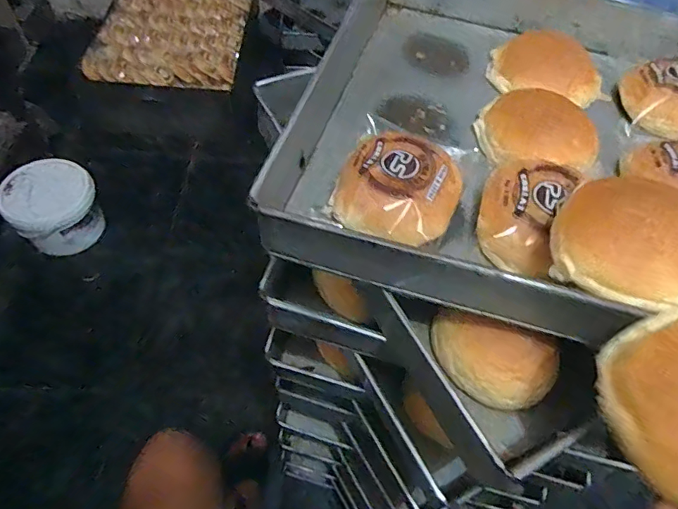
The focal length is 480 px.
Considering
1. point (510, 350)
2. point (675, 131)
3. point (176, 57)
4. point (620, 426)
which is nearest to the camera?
point (620, 426)

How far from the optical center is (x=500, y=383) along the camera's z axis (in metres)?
0.353

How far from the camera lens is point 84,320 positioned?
1.263 metres

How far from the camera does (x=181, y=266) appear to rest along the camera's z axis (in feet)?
4.334

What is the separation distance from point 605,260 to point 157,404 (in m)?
1.093

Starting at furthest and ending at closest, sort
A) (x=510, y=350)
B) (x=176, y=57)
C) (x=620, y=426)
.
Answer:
(x=176, y=57)
(x=510, y=350)
(x=620, y=426)

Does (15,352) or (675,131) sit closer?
(675,131)

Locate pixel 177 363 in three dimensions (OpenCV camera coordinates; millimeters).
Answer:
(-395, 267, 1183)

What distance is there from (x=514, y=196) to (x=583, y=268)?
0.278 ft

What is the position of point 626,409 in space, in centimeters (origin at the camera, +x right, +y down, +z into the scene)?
(15.5, 8.3, 25.2)

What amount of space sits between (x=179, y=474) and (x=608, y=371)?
529 mm

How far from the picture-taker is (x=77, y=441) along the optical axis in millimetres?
1107

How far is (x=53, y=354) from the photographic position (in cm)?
121.9

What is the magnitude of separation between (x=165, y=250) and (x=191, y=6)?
0.990 meters

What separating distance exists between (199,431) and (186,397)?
89 mm

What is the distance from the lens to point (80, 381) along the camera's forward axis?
3.899 ft

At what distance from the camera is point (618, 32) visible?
519 mm

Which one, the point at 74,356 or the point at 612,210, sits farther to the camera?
the point at 74,356

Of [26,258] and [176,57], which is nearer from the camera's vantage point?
[26,258]

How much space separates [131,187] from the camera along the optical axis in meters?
1.486

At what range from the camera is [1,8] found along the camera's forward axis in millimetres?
1329

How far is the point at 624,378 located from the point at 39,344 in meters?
1.334

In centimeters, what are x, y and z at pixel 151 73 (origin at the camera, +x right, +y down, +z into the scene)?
(-58.5, -56.6, 151.6)
